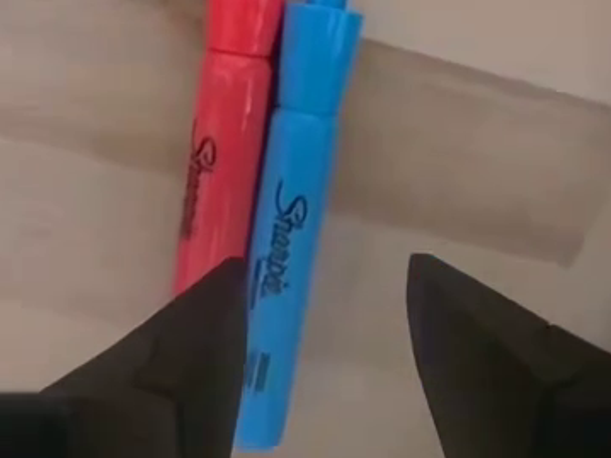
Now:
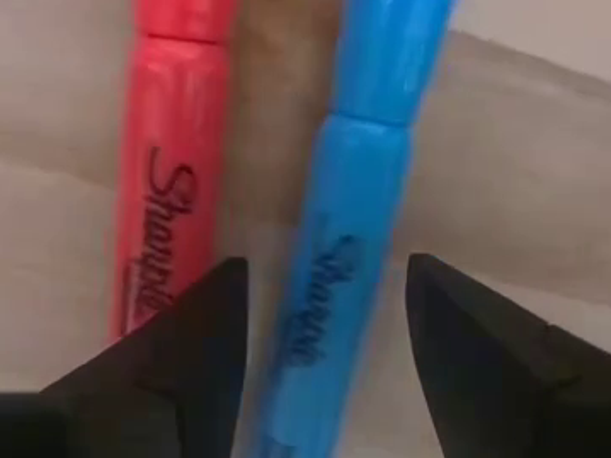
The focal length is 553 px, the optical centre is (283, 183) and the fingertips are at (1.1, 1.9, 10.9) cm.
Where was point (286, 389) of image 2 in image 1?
[262, 313]
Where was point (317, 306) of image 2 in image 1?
[279, 249]
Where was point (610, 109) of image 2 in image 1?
[522, 102]
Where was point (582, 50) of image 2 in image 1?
[494, 56]
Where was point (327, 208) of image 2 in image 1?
[281, 176]
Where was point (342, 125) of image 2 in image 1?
[287, 115]
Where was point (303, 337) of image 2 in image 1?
[271, 273]
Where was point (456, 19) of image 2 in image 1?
[373, 37]
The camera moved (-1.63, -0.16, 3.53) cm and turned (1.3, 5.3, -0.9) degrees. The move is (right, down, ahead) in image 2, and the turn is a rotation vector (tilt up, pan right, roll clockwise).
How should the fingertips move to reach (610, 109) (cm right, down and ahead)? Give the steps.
In image 1: (522, 102)
Lens distortion: small
Corrected for the turn = (522, 102) rotated by (-1.3, -5.3, 0.9) degrees = (464, 121)
Parallax in x = 464 - 610 = -146 px
Pixels from centre = 464 - 283 = 181 px
Depth = (focal length · move right - pixels from centre · move ahead) / parallax = (553 · (-1.63) - 181 · 3.53) / (-146) = (-901.39 - 638.93) / (-146) = -1540.32 / (-146) = 10.6 cm
Right of the camera = (x - centre x) · depth / focal length = (610 - 283) · 10.6 / 553 = 6.3 cm
Down from the camera = (y - centre y) · depth / focal length = (109 - 183) · 10.6 / 553 = -1.4 cm
Offset = (right, down, depth) - fingertips = (6.3, -1.4, 10.6) - (1.1, 1.9, 10.9) = (5.2, -3.3, -0.3) cm
Would closing now pinch that exact spot? no
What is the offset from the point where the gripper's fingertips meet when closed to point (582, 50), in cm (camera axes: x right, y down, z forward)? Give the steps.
In image 1: (494, 56)
Lens distortion: small
Corrected for the turn = (494, 56) rotated by (-1.3, -5.3, 0.9) degrees = (438, 76)
Parallax in x = 438 - 582 = -144 px
Pixels from centre = 438 - 283 = 155 px
Depth = (focal length · move right - pixels from centre · move ahead) / parallax = (553 · (-1.63) - 155 · 3.53) / (-144) = (-901.39 - 547.15) / (-144) = -1448.54 / (-144) = 10.1 cm
Right of the camera = (x - centre x) · depth / focal length = (582 - 283) · 10.1 / 553 = 5.5 cm
Down from the camera = (y - centre y) · depth / focal length = (50 - 183) · 10.1 / 553 = -2.4 cm
Offset = (right, down, depth) - fingertips = (5.5, -2.4, 10.1) - (1.1, 1.9, 10.9) = (4.4, -4.3, -0.8) cm
Would closing now pinch that exact spot? no
